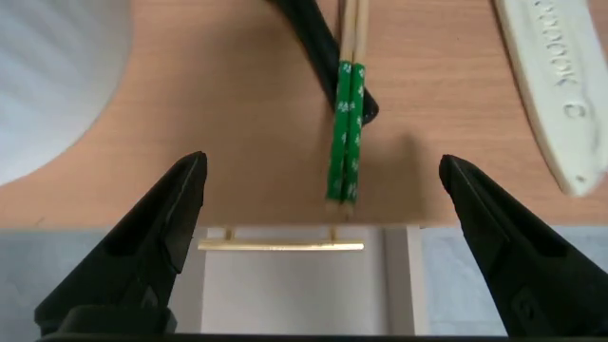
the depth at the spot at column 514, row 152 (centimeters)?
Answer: The depth is 17.0 centimeters.
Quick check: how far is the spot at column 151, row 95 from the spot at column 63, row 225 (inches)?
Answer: Roughly 3.4 inches.
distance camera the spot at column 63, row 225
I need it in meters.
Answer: It's roughly 0.163 meters from the lens.
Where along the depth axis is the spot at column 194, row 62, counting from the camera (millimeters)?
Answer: 193 millimeters or so.
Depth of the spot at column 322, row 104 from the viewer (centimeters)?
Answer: Close to 18.3 centimeters.
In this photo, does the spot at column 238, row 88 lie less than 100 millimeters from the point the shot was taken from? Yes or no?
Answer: no
